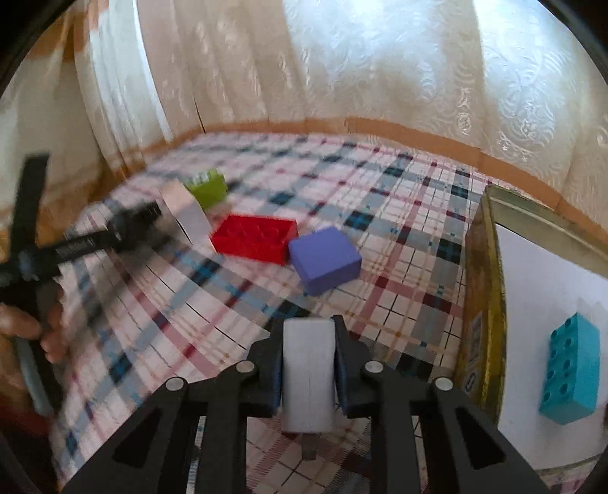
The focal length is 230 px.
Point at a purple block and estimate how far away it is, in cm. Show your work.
Location: (325, 260)
Edge pixels: (296, 272), (353, 245)
Size in pixels = √((353 − 296)² + (272 − 245)²) = 63 px
Actual size ≈ 4.2 cm
Distance = focal length × actual size ÷ size in pixels = 230 × 4.2 ÷ 63 = 15.3 cm
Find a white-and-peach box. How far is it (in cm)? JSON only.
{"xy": [186, 213], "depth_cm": 18.3}
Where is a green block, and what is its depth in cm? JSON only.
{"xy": [207, 188], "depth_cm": 23.2}
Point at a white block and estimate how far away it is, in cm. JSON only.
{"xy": [310, 380], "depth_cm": 8.7}
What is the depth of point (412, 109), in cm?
25.2
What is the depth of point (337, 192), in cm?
23.4
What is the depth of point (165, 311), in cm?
15.5
